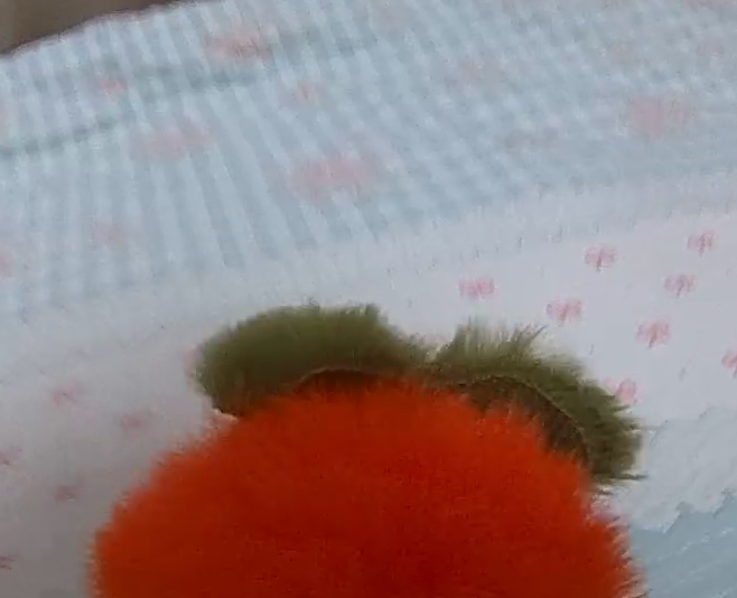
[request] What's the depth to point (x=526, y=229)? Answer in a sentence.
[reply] Its depth is about 30.7 centimeters.
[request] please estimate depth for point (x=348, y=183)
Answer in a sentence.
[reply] That's 33.9 centimeters.
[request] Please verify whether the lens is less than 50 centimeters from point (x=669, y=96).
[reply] Yes.
